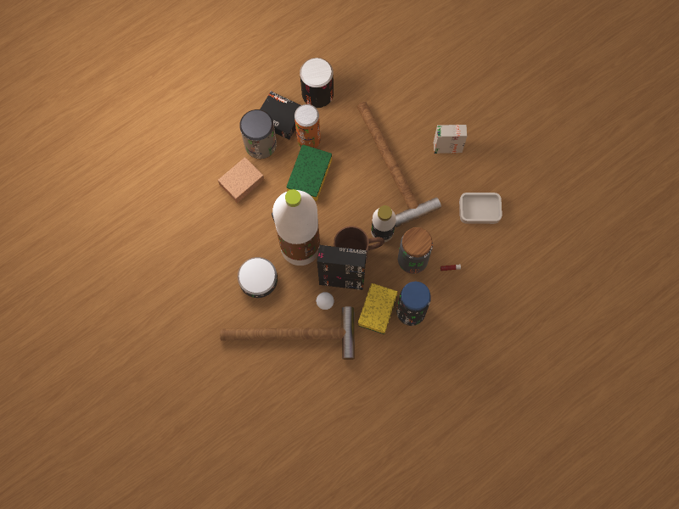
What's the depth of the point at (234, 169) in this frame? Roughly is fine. 7 ft
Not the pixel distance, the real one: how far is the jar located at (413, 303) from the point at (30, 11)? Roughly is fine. 4 ft
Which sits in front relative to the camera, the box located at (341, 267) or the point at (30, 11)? The box located at (341, 267)
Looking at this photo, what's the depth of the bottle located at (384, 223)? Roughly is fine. 6 ft
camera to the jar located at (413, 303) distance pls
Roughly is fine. 6 ft
